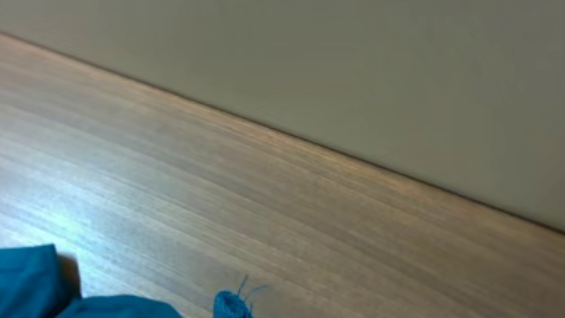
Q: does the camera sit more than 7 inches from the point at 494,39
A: Yes
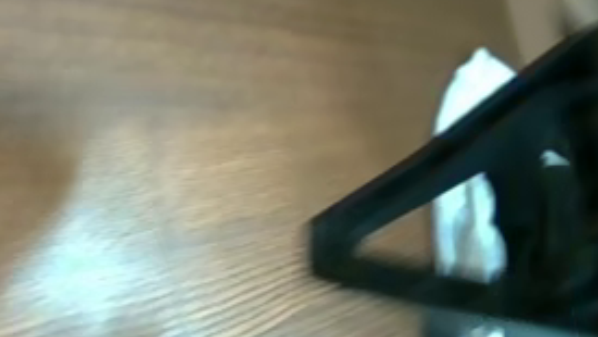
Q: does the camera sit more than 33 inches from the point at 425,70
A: No
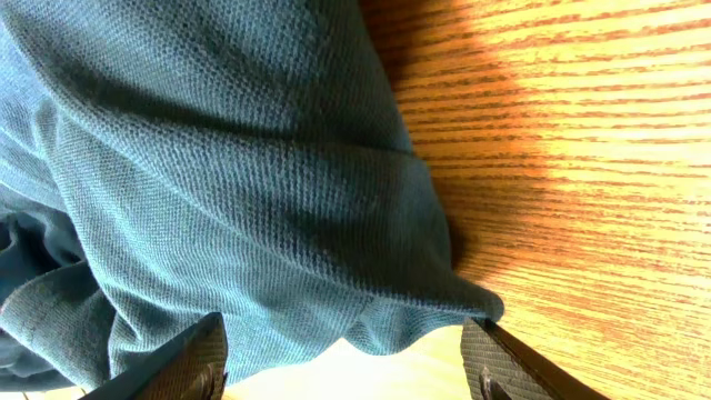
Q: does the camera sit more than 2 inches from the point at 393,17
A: Yes
